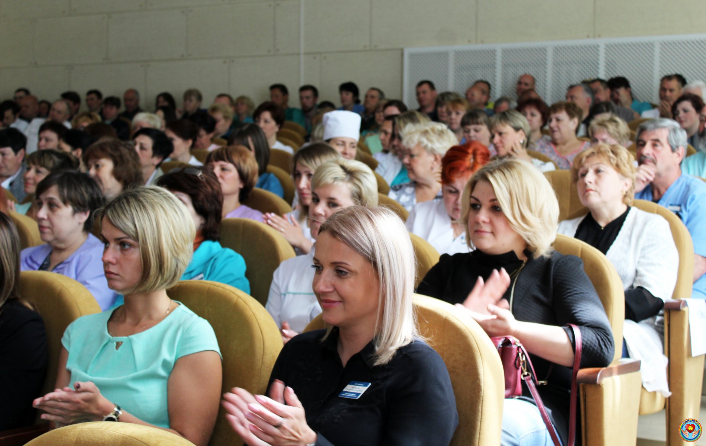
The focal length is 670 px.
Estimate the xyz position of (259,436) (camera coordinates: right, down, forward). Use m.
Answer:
(-0.15, 0.34, 1.08)

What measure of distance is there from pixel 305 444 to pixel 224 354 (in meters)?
0.58

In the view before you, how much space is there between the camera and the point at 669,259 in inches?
86.4

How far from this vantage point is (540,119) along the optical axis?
5301 mm

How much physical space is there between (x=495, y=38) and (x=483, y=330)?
6.56m

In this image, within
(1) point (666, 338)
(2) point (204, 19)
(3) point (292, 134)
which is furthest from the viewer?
(2) point (204, 19)

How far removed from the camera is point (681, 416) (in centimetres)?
215

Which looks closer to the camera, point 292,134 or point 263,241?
point 263,241

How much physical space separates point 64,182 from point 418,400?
1881 millimetres

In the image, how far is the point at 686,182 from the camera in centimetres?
293

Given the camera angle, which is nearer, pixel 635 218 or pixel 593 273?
pixel 593 273

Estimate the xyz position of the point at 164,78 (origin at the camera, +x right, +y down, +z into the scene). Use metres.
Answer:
(-2.48, -1.90, 8.88)

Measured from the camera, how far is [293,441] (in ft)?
3.46

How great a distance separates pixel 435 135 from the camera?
11.2 ft

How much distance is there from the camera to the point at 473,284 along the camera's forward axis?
1774mm

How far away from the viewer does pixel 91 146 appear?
11.2ft

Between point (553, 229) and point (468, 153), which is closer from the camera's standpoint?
point (553, 229)

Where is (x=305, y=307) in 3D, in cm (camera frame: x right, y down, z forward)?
(-15, 27, 220)

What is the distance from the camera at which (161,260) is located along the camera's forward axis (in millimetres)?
1630

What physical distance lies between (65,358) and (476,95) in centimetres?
578

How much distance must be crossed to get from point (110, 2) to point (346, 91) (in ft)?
12.5

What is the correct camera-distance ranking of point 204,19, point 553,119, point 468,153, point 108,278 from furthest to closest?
point 204,19 > point 553,119 > point 468,153 > point 108,278

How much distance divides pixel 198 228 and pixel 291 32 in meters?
6.29
